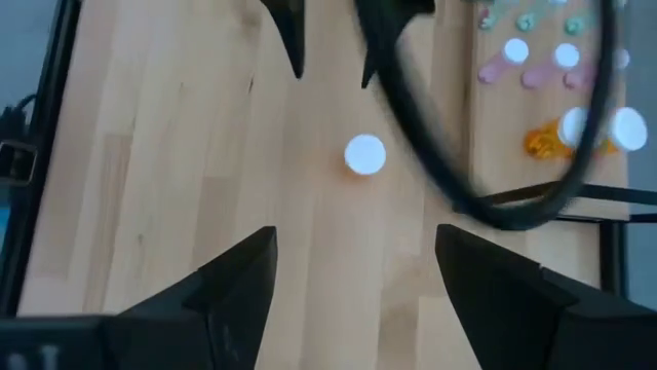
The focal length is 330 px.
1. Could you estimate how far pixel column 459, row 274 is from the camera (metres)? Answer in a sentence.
Pixel column 459, row 274 lies at roughly 0.091 m from the camera.
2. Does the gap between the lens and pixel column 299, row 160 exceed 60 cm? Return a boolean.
False
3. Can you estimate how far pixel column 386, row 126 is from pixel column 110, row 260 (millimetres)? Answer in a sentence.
From pixel column 110, row 260 to pixel column 386, row 126 it is 384 mm.
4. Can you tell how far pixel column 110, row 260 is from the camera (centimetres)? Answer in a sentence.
Pixel column 110, row 260 appears at a camera distance of 39.9 cm.
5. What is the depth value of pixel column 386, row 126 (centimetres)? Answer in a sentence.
The distance between the lens and pixel column 386, row 126 is 44.0 cm.
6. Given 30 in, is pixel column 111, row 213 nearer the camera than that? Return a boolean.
True
